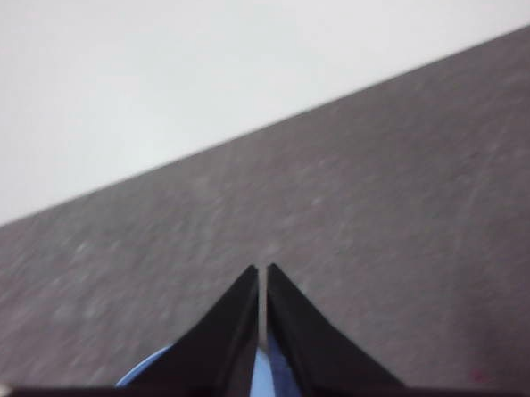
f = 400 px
Query: what depth is the blue plate located at (262, 378) at
Result: Roughly 33.0 centimetres.
